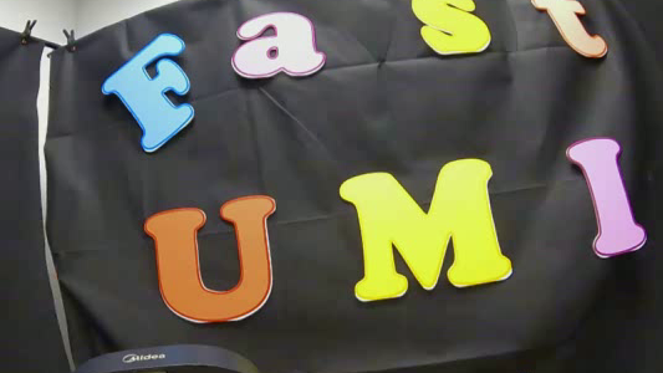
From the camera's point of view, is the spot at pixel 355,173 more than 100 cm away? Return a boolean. False
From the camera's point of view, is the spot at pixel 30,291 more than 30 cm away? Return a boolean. True
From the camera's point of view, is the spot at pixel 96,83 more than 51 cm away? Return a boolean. True
